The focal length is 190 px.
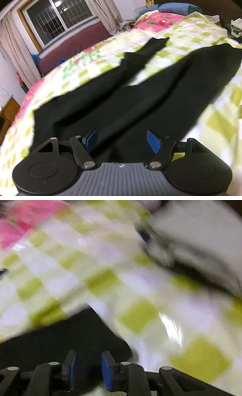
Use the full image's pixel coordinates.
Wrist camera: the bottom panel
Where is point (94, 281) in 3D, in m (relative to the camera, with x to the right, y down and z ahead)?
(-0.046, -0.029, 0.326)

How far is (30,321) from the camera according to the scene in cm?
28.6

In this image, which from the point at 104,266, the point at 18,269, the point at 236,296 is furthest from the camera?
the point at 18,269

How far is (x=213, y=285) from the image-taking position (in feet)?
0.928

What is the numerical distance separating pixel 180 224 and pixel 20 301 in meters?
0.325

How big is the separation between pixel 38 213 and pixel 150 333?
0.574 metres

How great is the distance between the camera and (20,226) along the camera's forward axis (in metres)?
0.597

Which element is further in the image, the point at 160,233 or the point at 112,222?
the point at 112,222

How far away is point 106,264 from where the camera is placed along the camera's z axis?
0.351 m

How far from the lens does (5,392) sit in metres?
0.056

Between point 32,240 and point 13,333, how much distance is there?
0.347m

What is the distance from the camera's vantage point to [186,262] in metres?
0.280

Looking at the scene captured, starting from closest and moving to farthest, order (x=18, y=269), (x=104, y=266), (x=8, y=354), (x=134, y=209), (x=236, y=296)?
(x=8, y=354), (x=236, y=296), (x=104, y=266), (x=18, y=269), (x=134, y=209)

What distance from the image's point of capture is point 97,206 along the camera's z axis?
51.0cm

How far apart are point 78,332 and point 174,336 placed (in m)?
0.125

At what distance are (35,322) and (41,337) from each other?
2.21 inches

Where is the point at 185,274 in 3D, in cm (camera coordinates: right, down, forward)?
(11.1, -4.1, 31.2)

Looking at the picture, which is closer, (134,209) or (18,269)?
(18,269)

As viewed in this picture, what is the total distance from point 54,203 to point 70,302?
1.494 ft

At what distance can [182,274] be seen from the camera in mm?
315

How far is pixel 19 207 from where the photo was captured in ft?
2.302

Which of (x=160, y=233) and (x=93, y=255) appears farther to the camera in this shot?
(x=93, y=255)

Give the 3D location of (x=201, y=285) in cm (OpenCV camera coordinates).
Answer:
(13.5, -2.2, 29.7)
